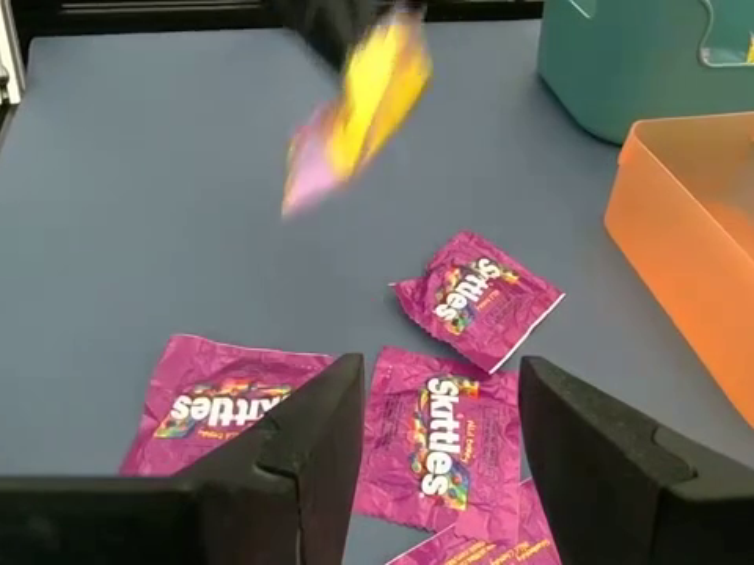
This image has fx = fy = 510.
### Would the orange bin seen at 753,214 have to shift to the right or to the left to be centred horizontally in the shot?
left

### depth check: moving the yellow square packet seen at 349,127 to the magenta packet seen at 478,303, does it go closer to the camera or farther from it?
farther

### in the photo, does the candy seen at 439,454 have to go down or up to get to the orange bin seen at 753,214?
up

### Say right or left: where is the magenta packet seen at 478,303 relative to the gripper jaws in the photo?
right

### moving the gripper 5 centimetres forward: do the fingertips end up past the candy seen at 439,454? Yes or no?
no

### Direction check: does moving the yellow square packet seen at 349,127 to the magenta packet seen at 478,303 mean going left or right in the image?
right

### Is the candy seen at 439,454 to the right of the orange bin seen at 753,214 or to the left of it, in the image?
left

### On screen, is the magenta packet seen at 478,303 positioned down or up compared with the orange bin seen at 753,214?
down

